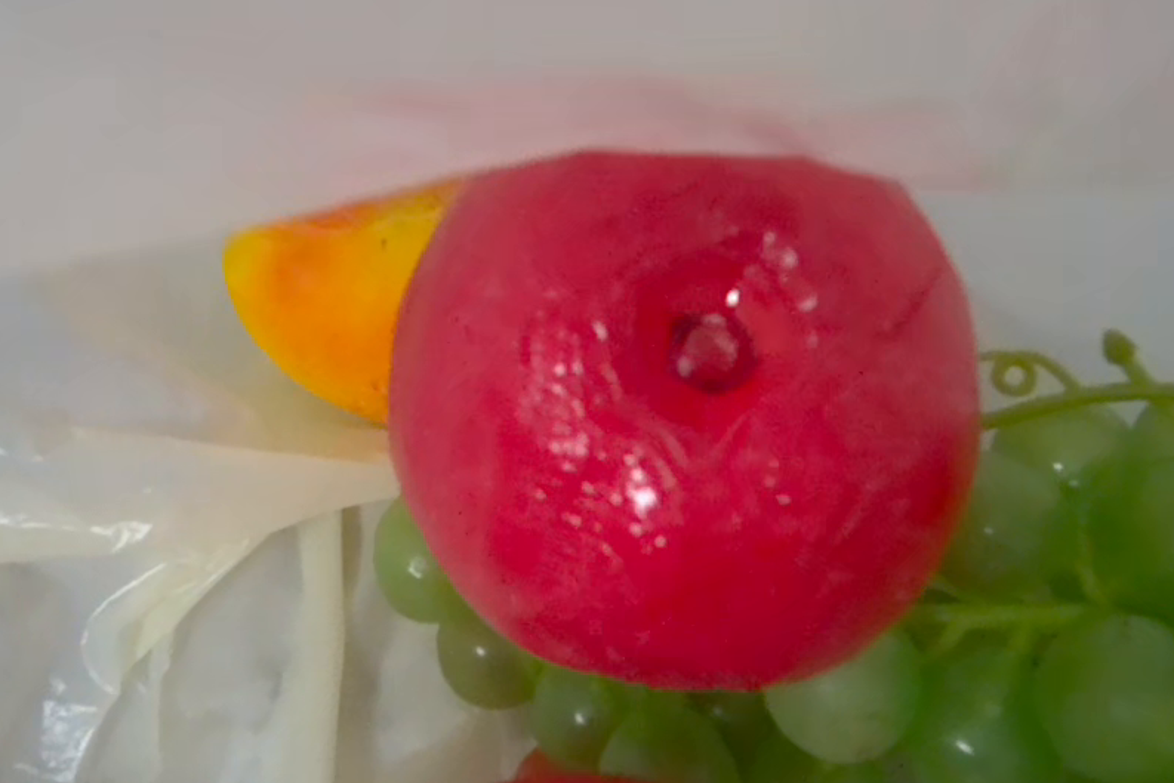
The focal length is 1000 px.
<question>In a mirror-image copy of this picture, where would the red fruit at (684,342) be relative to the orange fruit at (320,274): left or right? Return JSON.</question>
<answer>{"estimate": "left"}</answer>
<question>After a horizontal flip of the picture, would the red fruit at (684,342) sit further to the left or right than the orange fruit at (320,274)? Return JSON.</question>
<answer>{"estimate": "left"}</answer>
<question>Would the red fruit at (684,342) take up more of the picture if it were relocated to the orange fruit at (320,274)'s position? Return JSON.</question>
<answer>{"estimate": "no"}</answer>
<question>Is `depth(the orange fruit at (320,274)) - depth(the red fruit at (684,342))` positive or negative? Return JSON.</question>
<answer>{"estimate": "positive"}</answer>
